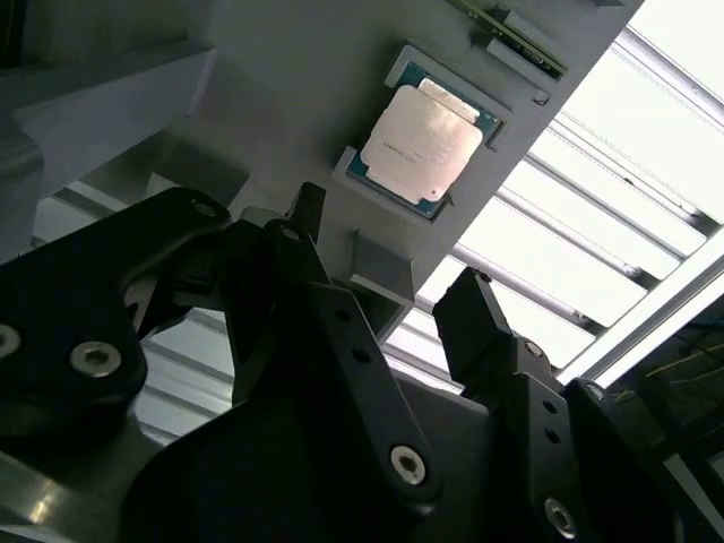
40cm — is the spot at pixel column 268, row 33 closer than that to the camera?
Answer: yes
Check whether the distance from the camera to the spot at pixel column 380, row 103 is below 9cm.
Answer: no
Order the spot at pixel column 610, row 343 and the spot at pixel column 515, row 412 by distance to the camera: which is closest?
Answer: Going with the spot at pixel column 515, row 412.
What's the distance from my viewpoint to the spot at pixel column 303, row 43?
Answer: Maybe 18.8cm.
